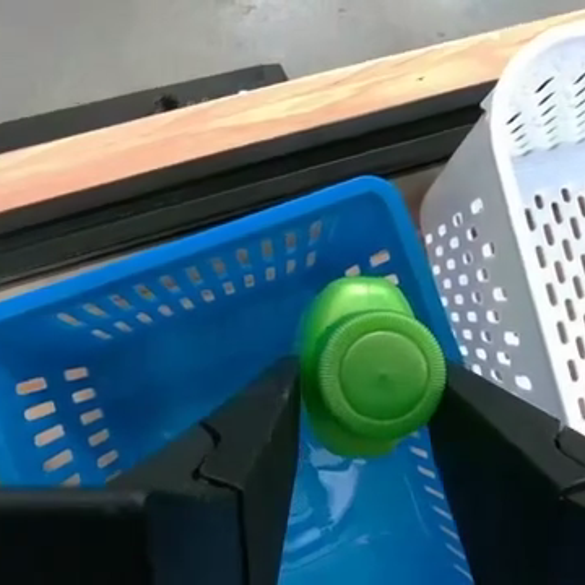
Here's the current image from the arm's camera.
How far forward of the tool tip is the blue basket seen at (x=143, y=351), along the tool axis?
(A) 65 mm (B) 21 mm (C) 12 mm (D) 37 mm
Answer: A
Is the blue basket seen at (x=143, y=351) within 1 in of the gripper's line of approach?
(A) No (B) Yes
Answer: A
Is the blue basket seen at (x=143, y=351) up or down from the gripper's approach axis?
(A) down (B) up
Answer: A
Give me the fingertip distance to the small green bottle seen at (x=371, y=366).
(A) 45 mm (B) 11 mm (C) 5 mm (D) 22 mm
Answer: D
